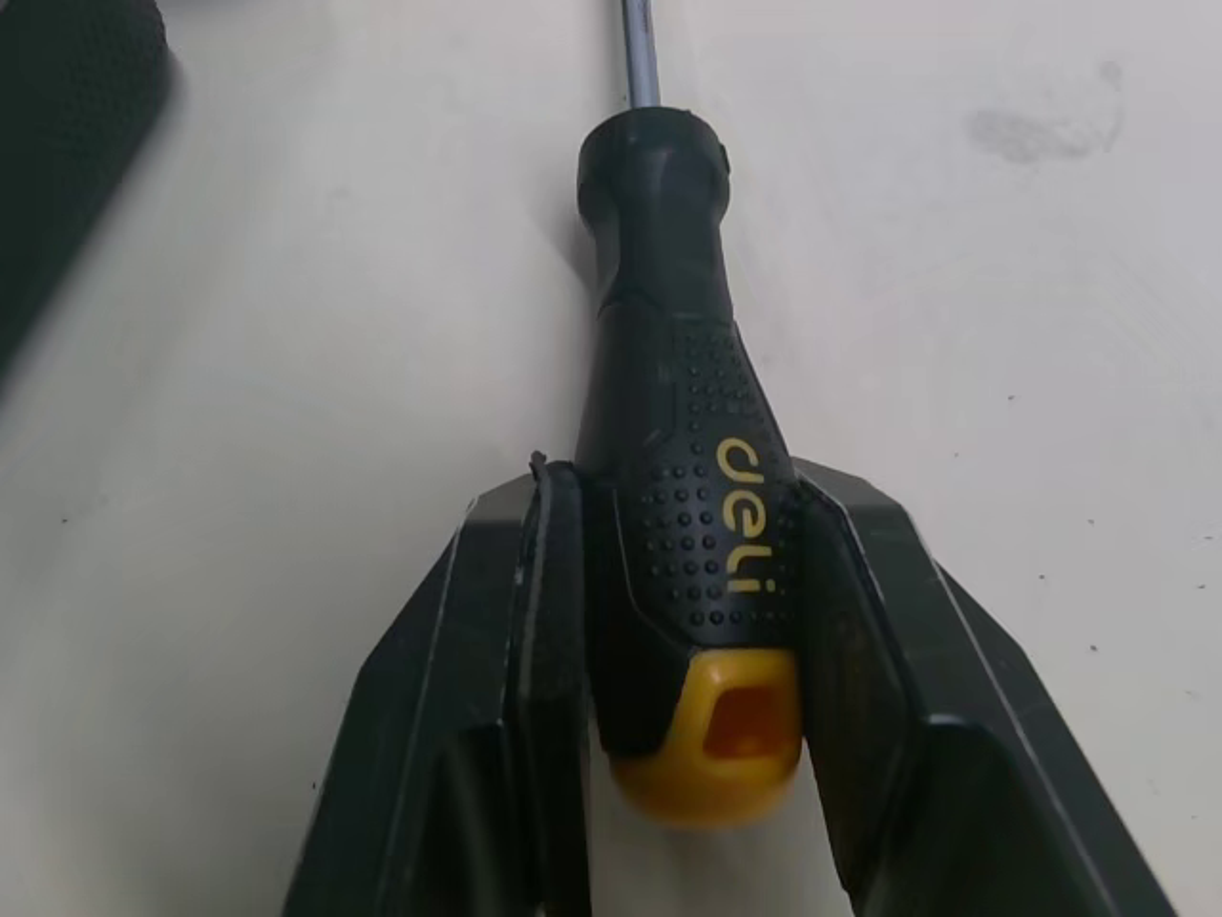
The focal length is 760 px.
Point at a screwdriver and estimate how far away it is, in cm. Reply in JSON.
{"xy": [684, 469], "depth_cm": 8.0}
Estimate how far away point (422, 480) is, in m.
0.103
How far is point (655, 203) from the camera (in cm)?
10.0
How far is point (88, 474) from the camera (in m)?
0.107
